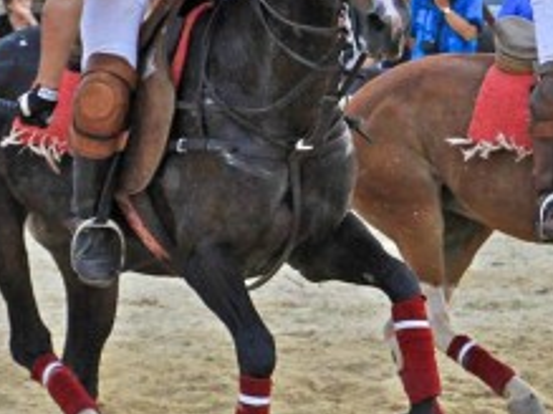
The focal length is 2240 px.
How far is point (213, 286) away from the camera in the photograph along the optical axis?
6.62m

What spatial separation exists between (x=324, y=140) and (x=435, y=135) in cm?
234

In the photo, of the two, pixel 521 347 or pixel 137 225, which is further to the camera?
pixel 521 347

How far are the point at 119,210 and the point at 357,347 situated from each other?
3.33 meters

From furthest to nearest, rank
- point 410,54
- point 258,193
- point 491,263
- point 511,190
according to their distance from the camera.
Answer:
point 410,54, point 491,263, point 511,190, point 258,193

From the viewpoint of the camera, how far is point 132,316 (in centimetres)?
1128

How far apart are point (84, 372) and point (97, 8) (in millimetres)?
1349

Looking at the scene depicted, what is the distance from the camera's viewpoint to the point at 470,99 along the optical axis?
9.02 metres

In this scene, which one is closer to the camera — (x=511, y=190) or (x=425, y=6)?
(x=511, y=190)

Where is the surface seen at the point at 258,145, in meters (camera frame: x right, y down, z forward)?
(-0.05, -0.18, 6.68)

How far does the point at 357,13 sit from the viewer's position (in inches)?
243

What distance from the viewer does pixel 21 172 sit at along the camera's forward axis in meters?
7.48

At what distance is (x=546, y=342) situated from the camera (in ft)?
34.0

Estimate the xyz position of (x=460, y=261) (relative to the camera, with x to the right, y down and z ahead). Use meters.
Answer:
(0.77, 0.23, 9.41)

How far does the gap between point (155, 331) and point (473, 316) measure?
1594 millimetres

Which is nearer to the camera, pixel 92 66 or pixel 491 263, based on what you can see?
pixel 92 66

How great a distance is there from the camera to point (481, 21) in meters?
15.3

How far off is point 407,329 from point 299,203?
52cm

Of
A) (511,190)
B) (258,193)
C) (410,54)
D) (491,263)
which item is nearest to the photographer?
(258,193)

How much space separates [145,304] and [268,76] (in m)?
5.08

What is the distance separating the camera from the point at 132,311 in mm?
11435

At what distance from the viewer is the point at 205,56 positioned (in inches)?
272

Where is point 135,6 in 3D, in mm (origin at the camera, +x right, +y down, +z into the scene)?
(-442, -628, 7047)
